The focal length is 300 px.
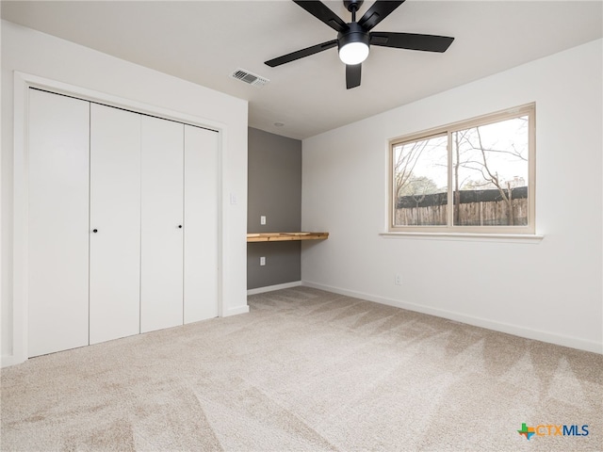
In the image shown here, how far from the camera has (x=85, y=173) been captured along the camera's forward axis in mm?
2375

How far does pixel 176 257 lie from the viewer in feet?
9.53

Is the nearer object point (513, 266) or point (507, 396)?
point (507, 396)

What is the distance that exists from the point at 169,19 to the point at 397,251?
10.0ft

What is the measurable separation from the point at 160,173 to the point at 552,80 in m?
3.43

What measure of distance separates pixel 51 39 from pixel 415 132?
334 centimetres

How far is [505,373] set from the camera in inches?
76.5

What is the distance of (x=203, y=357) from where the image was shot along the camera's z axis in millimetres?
2191

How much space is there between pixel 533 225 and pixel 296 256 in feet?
10.1

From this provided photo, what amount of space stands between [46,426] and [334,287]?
3335mm

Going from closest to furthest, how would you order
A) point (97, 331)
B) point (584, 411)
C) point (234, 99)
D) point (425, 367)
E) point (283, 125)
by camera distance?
point (584, 411) → point (425, 367) → point (97, 331) → point (234, 99) → point (283, 125)

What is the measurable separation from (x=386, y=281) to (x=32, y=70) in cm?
376

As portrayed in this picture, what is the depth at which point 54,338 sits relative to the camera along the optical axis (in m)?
2.26

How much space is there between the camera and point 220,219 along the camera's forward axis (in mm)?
3172

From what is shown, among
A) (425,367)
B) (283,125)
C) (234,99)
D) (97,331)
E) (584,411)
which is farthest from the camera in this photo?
(283,125)

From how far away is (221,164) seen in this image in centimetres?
316

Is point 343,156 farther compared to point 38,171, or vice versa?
point 343,156

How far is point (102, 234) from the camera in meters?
2.46

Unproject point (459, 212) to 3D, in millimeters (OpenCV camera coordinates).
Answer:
(1651, -143, 3146)

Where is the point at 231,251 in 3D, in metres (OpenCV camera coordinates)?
(-0.75, 0.28, 3.23)

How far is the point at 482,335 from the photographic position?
103 inches

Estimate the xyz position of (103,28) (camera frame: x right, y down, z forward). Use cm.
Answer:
(-139, -138, 210)

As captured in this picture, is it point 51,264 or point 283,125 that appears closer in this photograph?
point 51,264
